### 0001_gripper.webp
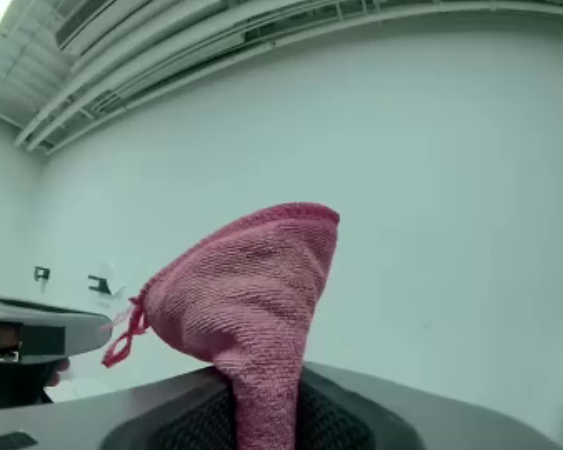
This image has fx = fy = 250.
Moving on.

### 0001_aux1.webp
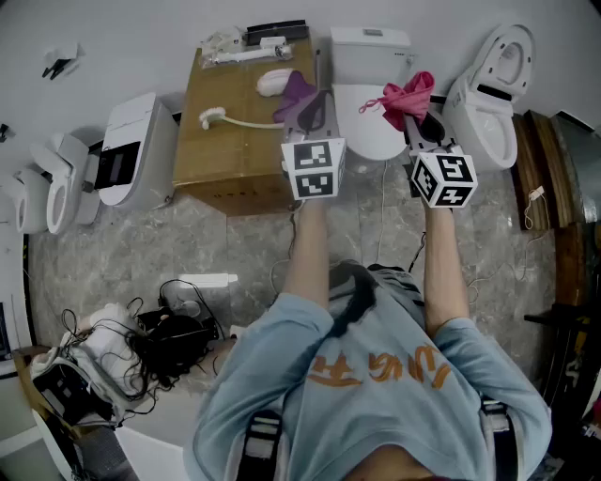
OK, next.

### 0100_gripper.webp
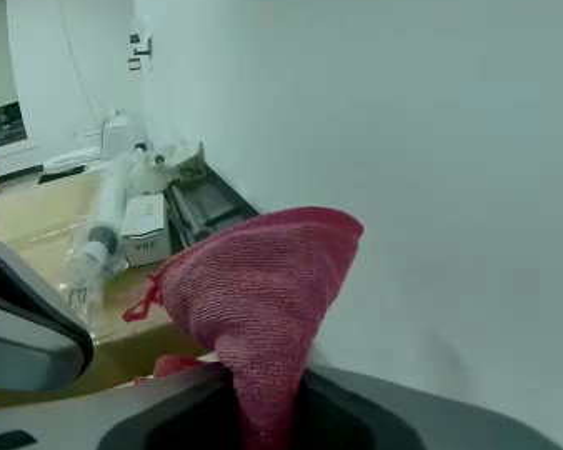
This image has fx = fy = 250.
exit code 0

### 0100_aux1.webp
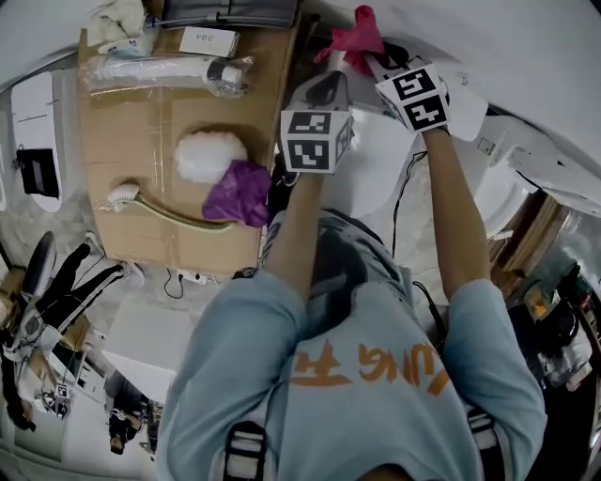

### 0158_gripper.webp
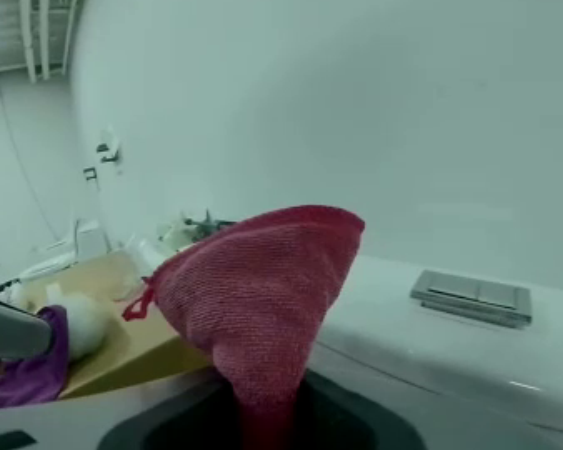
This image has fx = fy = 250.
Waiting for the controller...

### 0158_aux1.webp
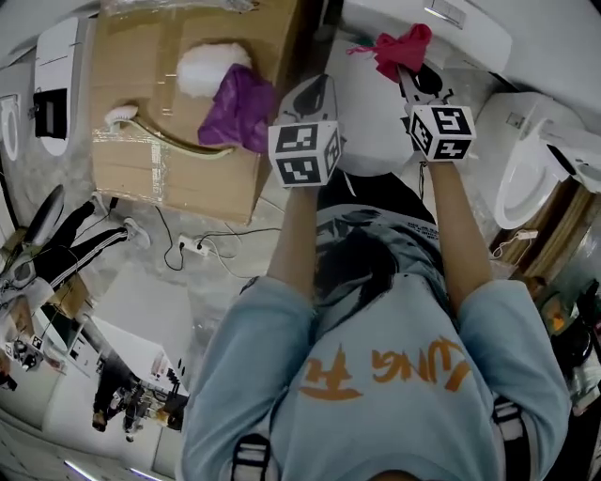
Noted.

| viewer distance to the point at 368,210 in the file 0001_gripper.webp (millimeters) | 995 |
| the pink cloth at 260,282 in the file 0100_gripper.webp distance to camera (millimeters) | 96 |
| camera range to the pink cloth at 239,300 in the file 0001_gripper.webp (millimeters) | 91 |
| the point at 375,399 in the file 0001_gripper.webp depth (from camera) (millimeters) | 67 |
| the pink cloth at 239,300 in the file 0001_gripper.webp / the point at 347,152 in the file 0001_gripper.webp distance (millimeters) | 1115 |
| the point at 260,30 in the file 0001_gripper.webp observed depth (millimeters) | 1443 |
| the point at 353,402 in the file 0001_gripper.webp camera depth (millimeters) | 66 |
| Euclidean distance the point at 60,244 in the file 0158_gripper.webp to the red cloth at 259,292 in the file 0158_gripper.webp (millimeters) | 2919 |
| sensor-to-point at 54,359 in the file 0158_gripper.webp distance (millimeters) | 212 |
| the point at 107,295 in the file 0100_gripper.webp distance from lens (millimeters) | 258 |
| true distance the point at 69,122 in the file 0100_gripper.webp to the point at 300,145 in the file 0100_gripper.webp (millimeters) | 3493 |
